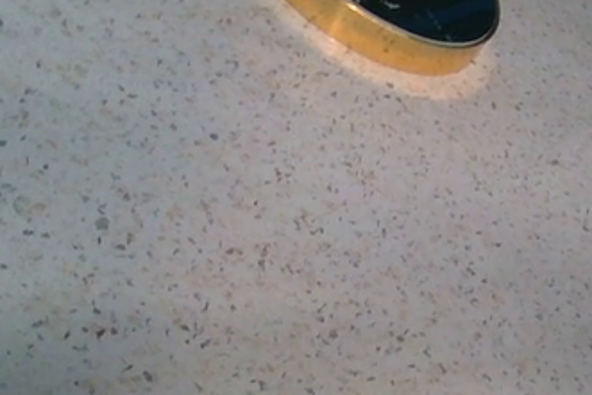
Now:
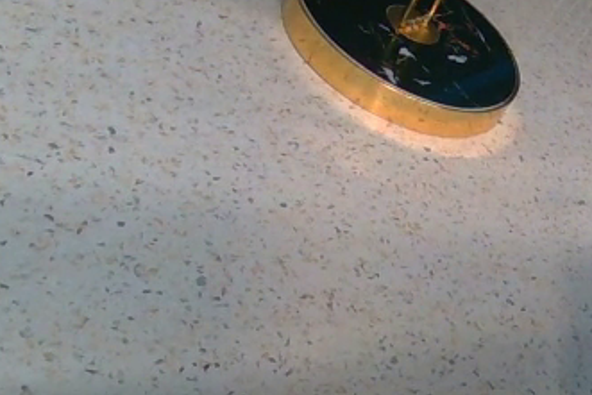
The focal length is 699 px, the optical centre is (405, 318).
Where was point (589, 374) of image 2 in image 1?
[550, 359]
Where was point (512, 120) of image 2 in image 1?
[487, 61]
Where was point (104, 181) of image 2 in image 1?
out of view
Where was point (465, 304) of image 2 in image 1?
[420, 271]
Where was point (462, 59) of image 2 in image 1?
out of view
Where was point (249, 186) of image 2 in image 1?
[173, 110]
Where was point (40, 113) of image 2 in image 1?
out of view
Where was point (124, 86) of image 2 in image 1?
out of view
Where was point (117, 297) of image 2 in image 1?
out of view
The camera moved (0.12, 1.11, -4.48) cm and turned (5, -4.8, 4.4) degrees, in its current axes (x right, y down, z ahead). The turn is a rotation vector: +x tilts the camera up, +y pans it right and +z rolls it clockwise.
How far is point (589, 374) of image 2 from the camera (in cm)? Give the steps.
Match in image 1: (550, 359)
Lens distortion: small
Without the rotation = (550, 359) rotated by (-5, 4.8, -4.4) degrees = (619, 408)
Disparity in y = 408 - 374 = 34 px
Pixels from centre = 408 - 318 = 90 px
Depth = (focal length × move down - pixels from centre × move ahead) / disparity = (699 × 1.11 - 90 × (-4.48)) / 34 = (775.89 - (-403.2)) / 34 = 1179.09 / 34 = 34.7 cm
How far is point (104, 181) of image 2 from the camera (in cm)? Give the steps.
Match in image 1: out of view, so can't triangulate
Depth ≈ 28.4 cm
